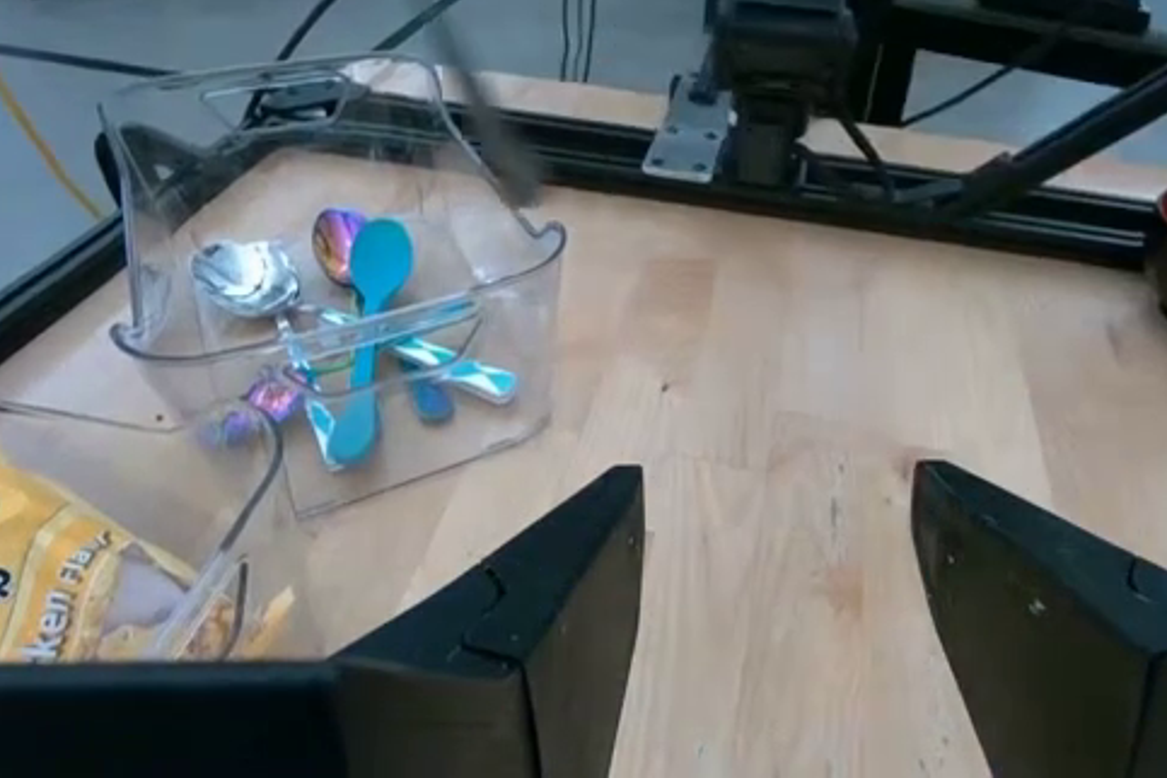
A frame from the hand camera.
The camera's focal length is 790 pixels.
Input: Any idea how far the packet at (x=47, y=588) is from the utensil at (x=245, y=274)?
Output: 23 centimeters
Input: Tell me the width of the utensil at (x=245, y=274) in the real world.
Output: 6 centimeters
